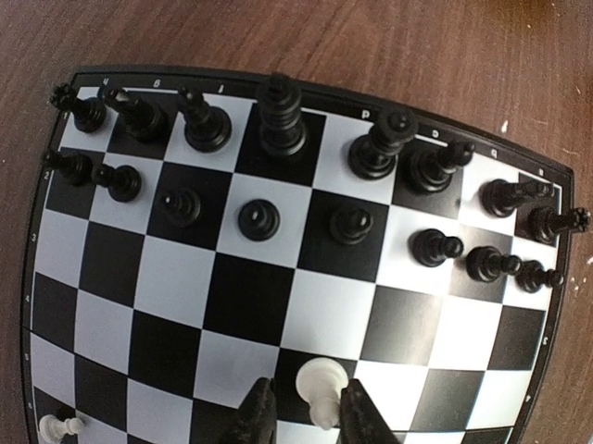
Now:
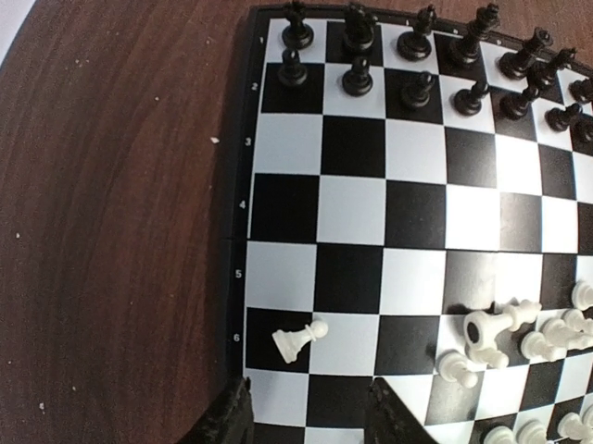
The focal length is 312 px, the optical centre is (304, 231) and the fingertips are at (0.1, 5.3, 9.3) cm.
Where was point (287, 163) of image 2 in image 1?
[56, 268]
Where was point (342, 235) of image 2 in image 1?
[93, 352]
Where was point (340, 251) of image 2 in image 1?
[91, 366]
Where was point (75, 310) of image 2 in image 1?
out of view
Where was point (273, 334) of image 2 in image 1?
[42, 418]
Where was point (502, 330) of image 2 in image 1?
out of view
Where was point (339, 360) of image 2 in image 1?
out of view
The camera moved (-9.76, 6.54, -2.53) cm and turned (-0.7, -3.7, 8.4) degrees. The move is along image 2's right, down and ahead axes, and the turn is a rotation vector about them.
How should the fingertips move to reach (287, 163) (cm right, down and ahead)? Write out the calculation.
Match in image 1: (56, 268)
Lens distortion: too large to triangulate
Depth: about 14.8 cm
Right of the camera = (x - centre x) * depth / focal length = (287 - 304) * 14.8 / 312 = -0.8 cm
Down from the camera = (y - centre y) * depth / focal length = (163 - 231) * 14.8 / 312 = -3.2 cm
Offset = (right, down, depth) - fingertips = (-0.8, -3.2, 14.8) - (0.1, 5.3, 9.3) = (-0.9, -8.5, 5.5) cm
Between the fingers? no
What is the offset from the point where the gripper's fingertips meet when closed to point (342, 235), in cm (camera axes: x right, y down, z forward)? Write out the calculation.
Match in image 1: (93, 352)
Lens distortion: too large to triangulate
Depth: about 14.4 cm
Right of the camera = (x - centre x) * depth / focal length = (342 - 304) * 14.4 / 312 = 1.8 cm
Down from the camera = (y - centre y) * depth / focal length = (235 - 231) * 14.4 / 312 = 0.2 cm
Offset = (right, down, depth) - fingertips = (1.8, 0.2, 14.4) - (0.1, 5.3, 9.3) = (1.7, -5.1, 5.1) cm
Between the fingers? no
